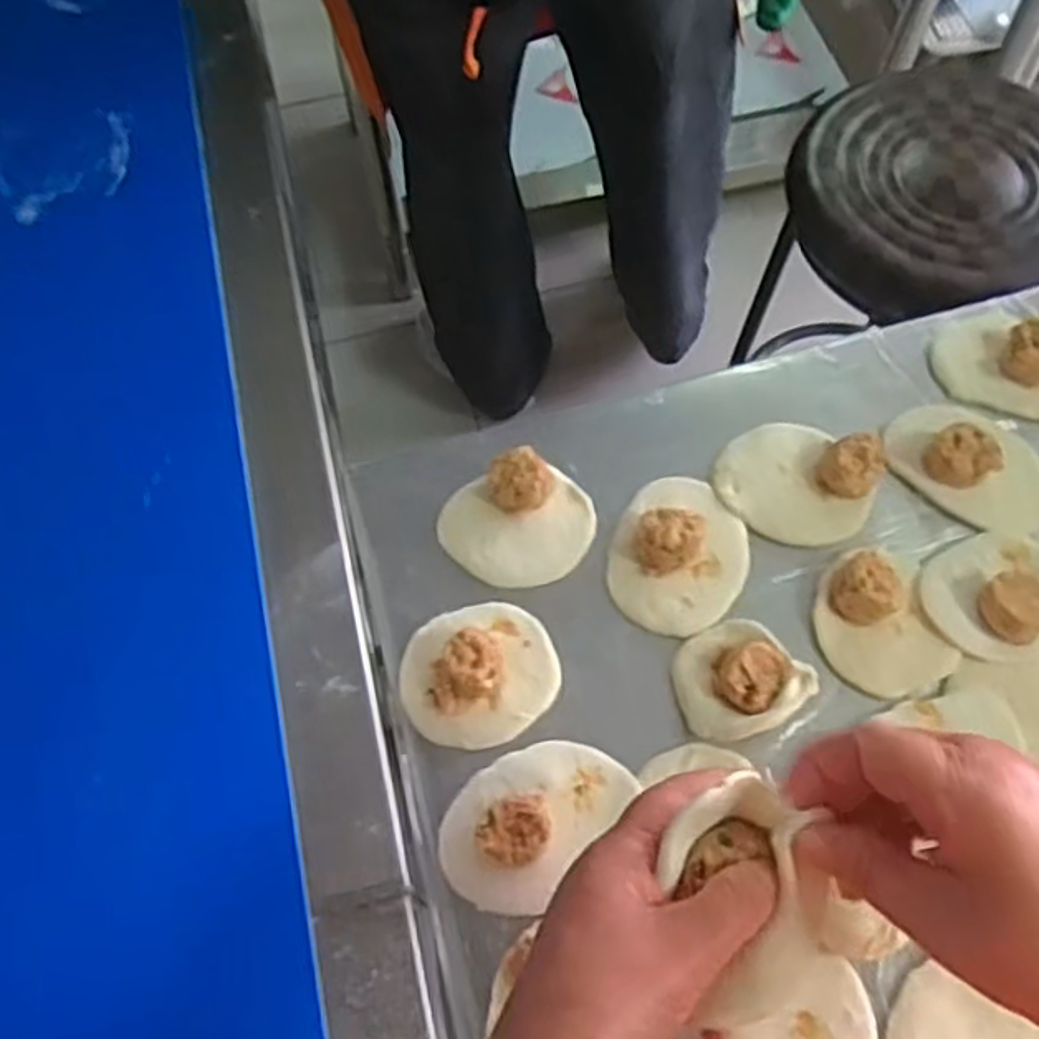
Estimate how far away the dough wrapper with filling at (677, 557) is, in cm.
60.5
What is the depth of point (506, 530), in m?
0.602
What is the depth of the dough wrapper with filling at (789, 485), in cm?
62.6
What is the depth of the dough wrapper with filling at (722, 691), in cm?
56.5
